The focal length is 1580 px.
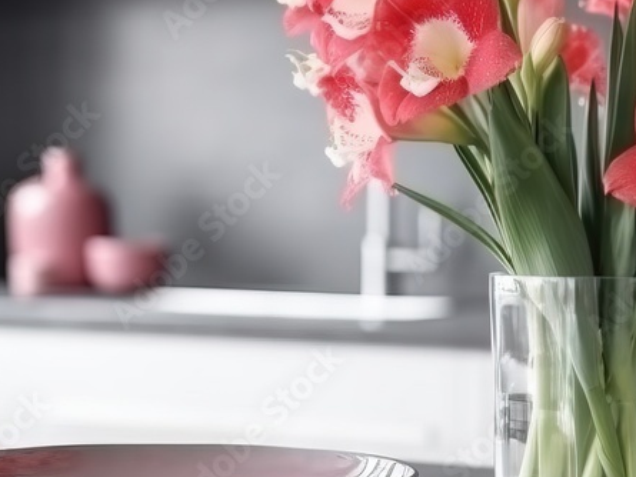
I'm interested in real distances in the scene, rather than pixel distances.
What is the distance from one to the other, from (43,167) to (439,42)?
119 inches

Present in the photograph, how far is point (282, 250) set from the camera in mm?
3458

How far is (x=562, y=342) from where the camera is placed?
847 mm

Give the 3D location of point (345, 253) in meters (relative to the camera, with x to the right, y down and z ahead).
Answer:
(0.06, 0.03, 3.40)

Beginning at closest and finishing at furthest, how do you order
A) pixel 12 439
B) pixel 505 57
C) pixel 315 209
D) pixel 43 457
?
1. pixel 505 57
2. pixel 43 457
3. pixel 12 439
4. pixel 315 209

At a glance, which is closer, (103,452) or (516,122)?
(516,122)

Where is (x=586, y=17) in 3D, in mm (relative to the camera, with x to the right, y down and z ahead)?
(546, -448, 3206)

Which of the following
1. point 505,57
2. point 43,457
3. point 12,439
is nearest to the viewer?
point 505,57

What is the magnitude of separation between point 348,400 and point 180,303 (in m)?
0.91

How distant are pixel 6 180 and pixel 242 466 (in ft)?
9.45

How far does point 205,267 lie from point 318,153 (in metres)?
0.37

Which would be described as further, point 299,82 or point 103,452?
point 103,452

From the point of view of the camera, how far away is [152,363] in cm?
275

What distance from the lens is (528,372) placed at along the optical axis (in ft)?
2.82

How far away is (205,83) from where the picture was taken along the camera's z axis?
355cm

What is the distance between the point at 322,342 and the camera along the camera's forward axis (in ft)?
8.46

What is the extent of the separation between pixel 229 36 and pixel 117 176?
16.7 inches

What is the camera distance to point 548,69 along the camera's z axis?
88 centimetres

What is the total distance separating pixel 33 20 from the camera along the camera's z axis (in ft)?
12.3

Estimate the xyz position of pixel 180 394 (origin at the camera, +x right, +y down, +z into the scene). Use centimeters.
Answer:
(-24, 27, 272)

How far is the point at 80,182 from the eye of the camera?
3396 millimetres

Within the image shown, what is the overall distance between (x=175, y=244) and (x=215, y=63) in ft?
1.37

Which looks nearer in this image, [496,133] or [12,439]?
[496,133]
